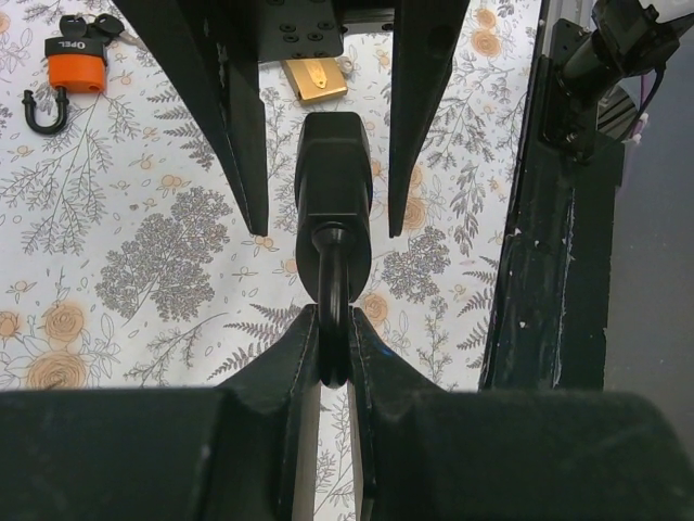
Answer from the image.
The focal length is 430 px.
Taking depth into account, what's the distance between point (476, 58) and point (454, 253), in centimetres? Roughly 25.4 centimetres in a straight line.
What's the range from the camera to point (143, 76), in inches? Around 15.6 inches.
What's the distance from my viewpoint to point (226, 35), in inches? About 5.7 inches.
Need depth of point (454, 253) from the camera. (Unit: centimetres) It's roughly 42.1 centimetres from the lens.
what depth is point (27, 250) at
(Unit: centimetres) Around 33.1 centimetres.
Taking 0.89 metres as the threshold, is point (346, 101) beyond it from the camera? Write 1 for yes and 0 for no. 0
